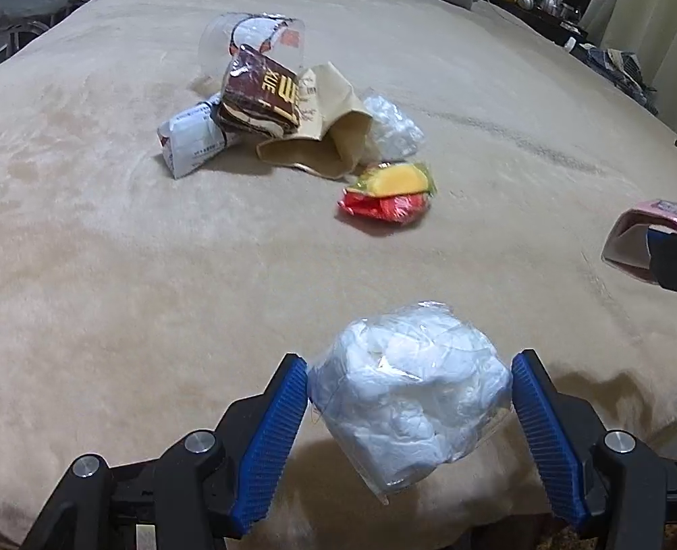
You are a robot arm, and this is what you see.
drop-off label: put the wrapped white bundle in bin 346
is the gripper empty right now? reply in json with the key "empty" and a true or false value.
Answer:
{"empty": false}
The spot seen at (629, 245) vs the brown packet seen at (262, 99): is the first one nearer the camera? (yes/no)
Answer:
yes
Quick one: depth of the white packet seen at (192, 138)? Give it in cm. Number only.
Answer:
24
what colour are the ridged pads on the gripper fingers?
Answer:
blue
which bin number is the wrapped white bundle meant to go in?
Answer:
it's meant to go in bin 346.
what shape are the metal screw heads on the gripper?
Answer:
round
